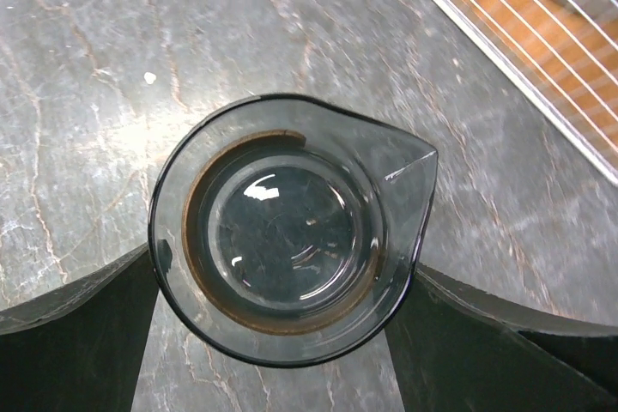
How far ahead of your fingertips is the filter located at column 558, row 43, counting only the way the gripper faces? 0.125 m
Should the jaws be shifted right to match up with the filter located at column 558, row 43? yes
